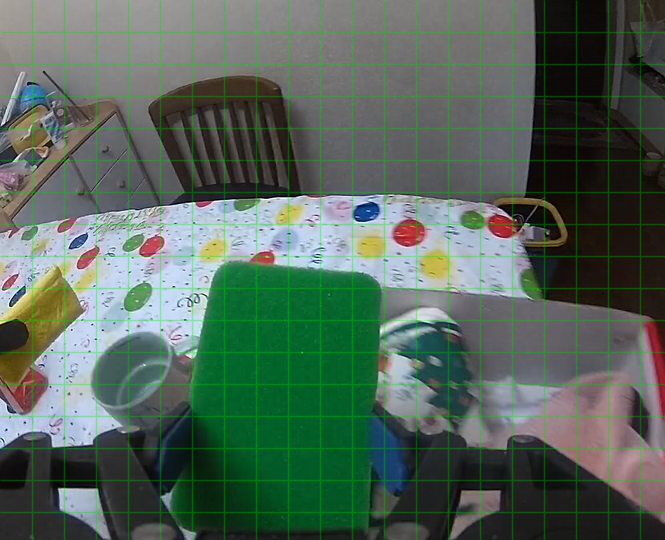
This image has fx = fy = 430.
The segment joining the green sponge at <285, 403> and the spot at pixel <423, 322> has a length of 185 millimeters.
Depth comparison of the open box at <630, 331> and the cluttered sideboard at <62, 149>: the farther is the cluttered sideboard.
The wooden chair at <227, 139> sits 1275 millimeters from the camera.
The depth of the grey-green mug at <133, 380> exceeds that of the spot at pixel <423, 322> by 100 millimeters.
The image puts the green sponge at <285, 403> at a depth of 128 millimeters.
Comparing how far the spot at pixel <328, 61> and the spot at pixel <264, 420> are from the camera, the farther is the spot at pixel <328, 61>.
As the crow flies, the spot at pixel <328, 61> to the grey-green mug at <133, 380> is 1020 millimeters.
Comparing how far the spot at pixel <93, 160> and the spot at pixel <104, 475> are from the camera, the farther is the spot at pixel <93, 160>.
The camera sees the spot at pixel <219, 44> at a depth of 1078 millimeters.
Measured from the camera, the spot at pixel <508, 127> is 1186 millimeters away.
